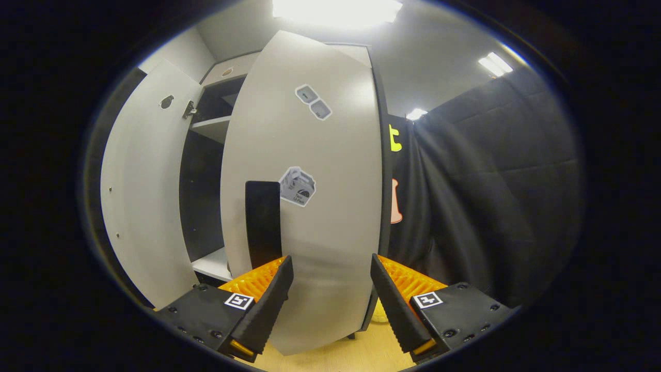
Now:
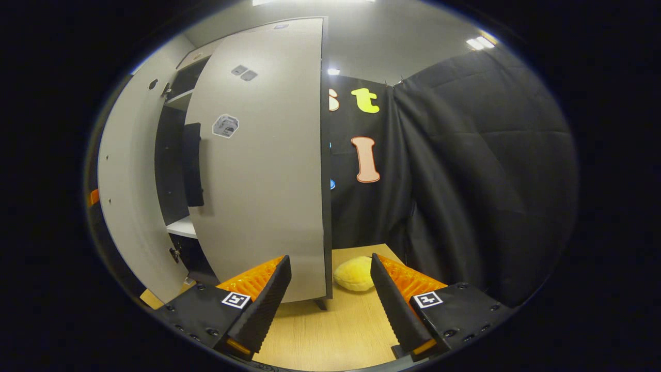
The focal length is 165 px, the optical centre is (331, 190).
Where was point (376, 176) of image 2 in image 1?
[399, 217]
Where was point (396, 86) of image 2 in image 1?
[416, 121]
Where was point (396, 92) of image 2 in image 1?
[417, 128]
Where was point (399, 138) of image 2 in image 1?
[420, 176]
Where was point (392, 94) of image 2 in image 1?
[412, 130]
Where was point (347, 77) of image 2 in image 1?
hidden
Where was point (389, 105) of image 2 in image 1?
[410, 141]
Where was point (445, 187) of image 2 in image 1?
[464, 225]
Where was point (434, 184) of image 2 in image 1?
[453, 222]
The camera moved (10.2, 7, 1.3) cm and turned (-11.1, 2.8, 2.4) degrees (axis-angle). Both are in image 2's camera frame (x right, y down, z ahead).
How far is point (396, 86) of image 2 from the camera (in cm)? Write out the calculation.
In image 1: (416, 121)
Lens distortion: too large to triangulate
Estimated depth: about 108.9 cm
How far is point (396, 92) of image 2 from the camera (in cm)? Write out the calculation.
In image 1: (417, 128)
Lens distortion: too large to triangulate
Estimated depth: about 109.0 cm
